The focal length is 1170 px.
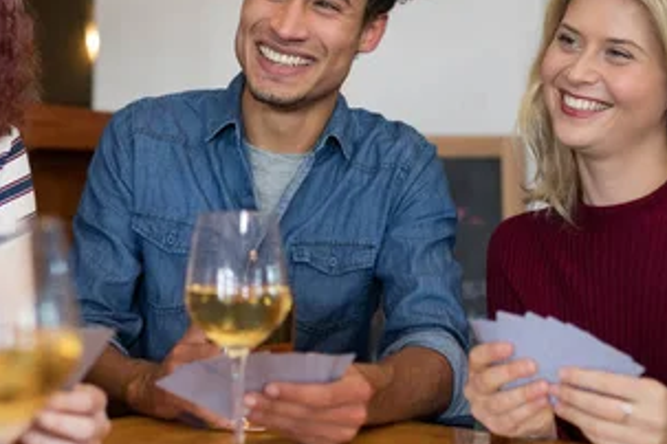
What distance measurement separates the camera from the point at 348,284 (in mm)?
1882

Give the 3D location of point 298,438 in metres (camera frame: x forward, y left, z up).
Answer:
(1.15, 0.03, -0.21)

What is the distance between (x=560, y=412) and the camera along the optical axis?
3.81 ft

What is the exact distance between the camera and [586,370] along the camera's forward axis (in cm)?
115

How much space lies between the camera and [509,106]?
383 cm

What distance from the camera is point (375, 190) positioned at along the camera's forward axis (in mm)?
1897

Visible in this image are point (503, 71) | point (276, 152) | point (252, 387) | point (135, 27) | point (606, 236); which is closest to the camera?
point (252, 387)

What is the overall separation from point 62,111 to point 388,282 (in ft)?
3.22

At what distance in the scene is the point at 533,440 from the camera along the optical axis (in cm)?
125

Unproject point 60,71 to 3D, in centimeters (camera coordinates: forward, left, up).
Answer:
(734, 174, 96)

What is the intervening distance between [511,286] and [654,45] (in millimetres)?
404

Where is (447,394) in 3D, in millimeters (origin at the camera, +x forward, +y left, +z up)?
(1560, -149, -227)

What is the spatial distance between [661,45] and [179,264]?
2.60 feet

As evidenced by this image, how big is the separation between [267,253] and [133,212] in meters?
0.91

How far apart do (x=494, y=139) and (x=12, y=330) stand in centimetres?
310

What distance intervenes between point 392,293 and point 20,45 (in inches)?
26.5

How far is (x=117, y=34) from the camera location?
478 centimetres

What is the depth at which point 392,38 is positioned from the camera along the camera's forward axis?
13.2 feet

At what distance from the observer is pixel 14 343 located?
0.66m

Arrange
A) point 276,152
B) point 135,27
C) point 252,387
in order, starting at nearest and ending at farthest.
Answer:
1. point 252,387
2. point 276,152
3. point 135,27

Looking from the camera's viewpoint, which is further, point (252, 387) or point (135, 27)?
point (135, 27)

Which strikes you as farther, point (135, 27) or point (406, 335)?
point (135, 27)
